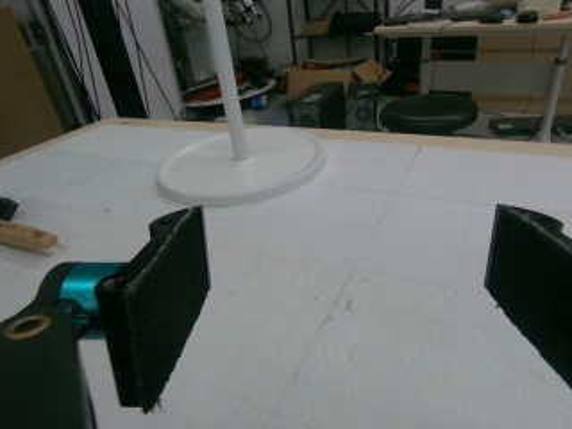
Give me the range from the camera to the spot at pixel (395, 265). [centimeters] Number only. 29.6
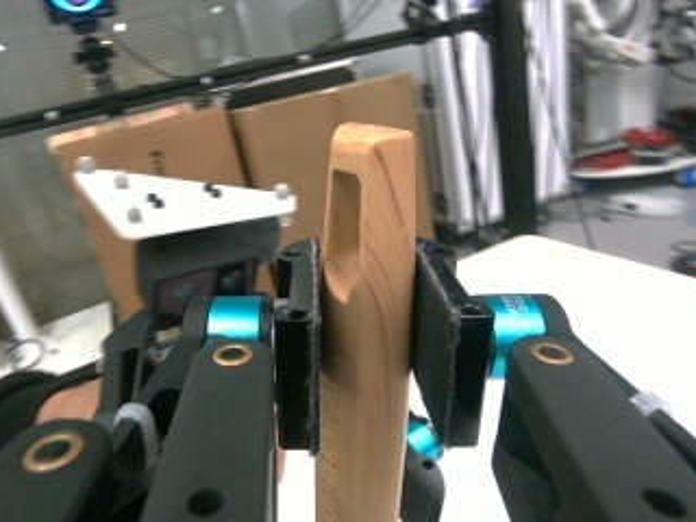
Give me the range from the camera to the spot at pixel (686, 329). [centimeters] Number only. 48.3
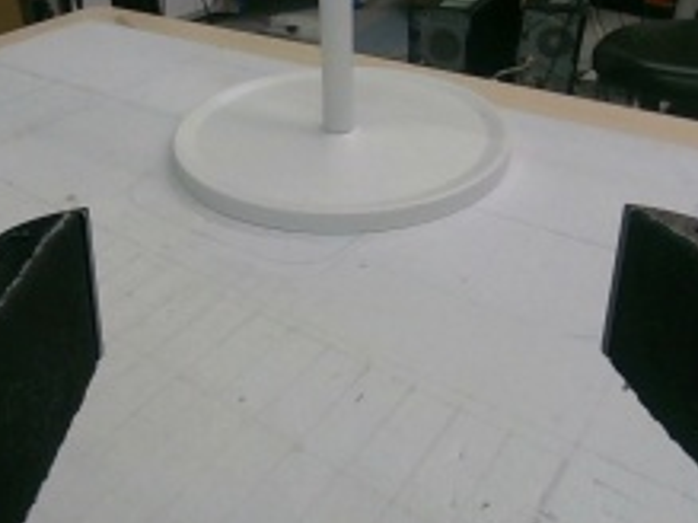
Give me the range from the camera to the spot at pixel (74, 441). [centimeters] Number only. 24.6
